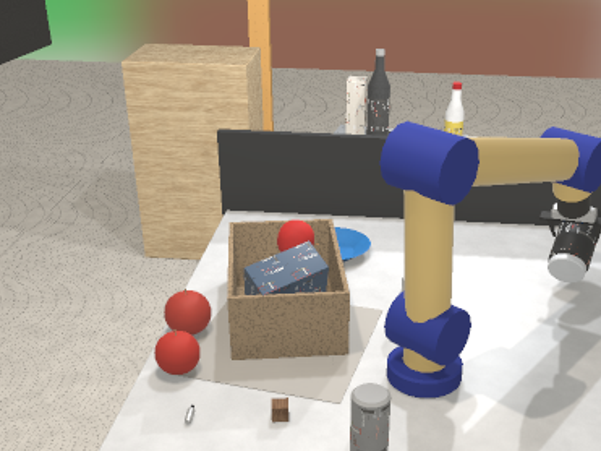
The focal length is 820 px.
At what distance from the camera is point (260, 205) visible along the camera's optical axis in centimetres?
194.2

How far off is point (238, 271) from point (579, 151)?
2.225 ft

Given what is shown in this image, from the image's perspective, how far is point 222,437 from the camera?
119.3 centimetres

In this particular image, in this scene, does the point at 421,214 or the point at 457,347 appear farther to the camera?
the point at 457,347

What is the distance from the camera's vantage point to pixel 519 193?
184.2 cm

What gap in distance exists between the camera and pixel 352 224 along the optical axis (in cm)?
187.8

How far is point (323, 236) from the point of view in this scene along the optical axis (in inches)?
63.57

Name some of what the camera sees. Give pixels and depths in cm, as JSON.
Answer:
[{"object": "box", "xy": [287, 273], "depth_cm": 136.5}, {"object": "can", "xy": [370, 432], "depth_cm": 105.9}, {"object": "jar", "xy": [572, 250], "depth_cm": 153.4}]

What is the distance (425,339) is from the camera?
1231 millimetres

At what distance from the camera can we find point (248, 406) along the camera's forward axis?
4.136 feet

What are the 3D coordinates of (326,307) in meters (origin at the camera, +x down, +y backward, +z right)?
(0.134, -1.345, 0.043)

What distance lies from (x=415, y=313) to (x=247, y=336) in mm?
295

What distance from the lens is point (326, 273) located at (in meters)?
1.388

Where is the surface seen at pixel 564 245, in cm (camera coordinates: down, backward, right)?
(3.7, -154.7, 50.4)

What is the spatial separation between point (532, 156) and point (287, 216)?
0.757 m

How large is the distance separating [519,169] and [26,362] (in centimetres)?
183.9
